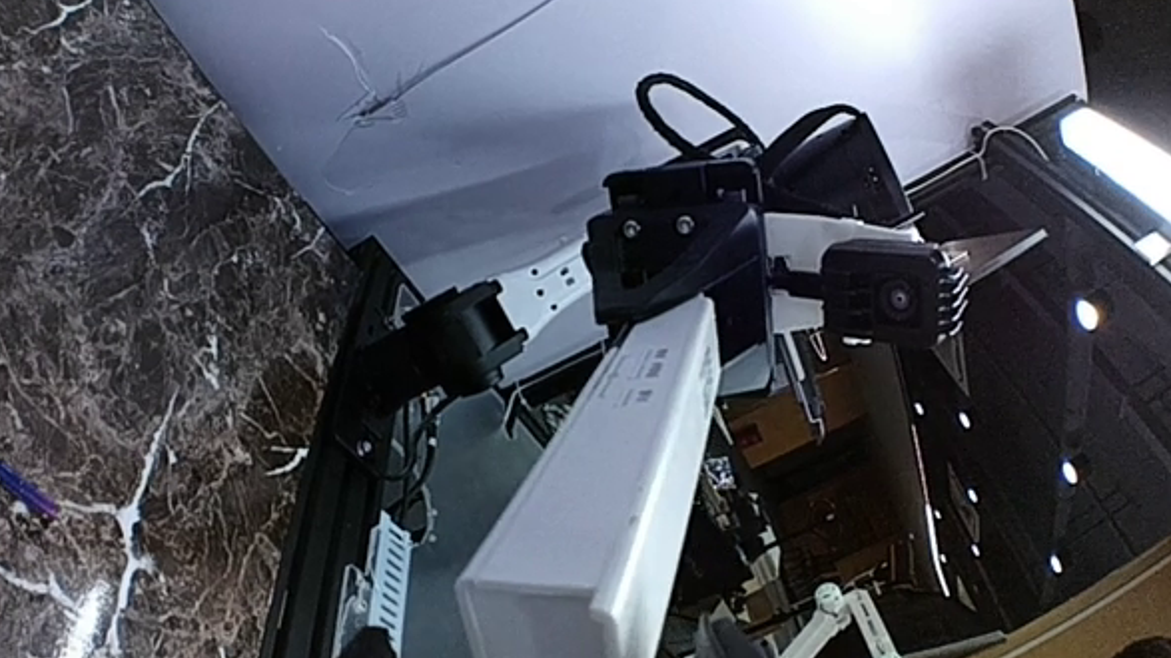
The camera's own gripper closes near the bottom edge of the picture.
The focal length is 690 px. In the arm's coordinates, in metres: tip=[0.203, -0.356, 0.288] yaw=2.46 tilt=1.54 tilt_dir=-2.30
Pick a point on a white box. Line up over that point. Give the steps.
White box: at (609, 509)
Where the gripper would land: (548, 655)
Offset right in the image: about -0.006 m (measured parallel to the ground, though from here the point appears right of the landing spot)
Offset up in the image: about 0.020 m
Image right, in the arm's axes = (cos(yaw), sin(yaw)) = (cos(2.46), sin(2.46)) = (-0.777, 0.630)
Image up, in the arm's axes = (-sin(yaw), cos(yaw)) = (-0.630, -0.777)
Move = offset right * image right + offset up * image up = -0.006 * (-0.777, 0.630) + 0.020 * (-0.630, -0.777) = (-0.008, -0.019) m
New position = tip + move = (0.203, -0.356) + (-0.008, -0.019) = (0.195, -0.375) m
Length of the move = sqrt((-0.008)^2 + (-0.019)^2) = 0.021 m
Lined up before moving (within 0.02 m)? 0.021 >= 0.02, so no
